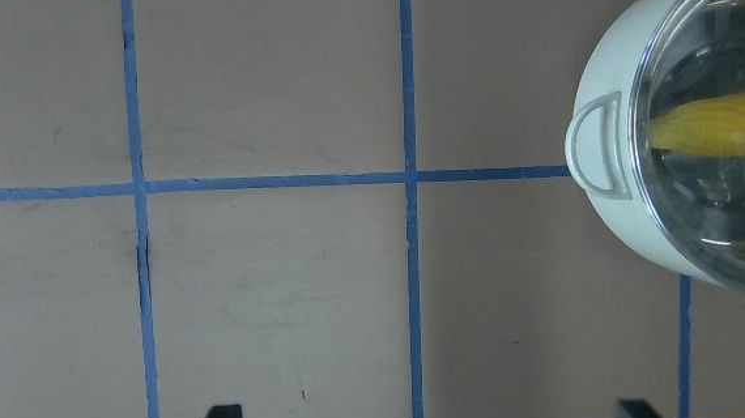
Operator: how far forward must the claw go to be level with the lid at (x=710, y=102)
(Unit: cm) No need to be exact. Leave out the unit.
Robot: 29
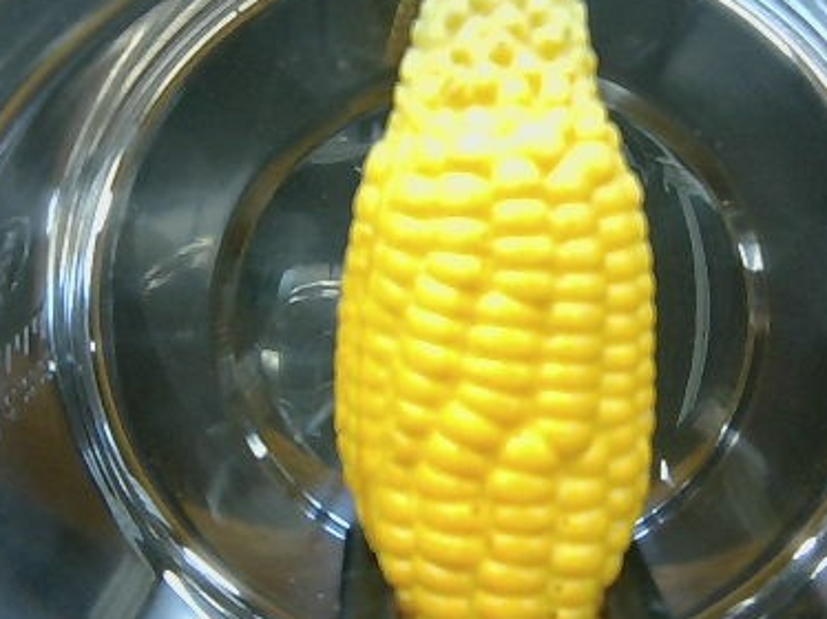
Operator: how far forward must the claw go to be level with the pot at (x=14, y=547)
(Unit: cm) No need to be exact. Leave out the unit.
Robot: 4
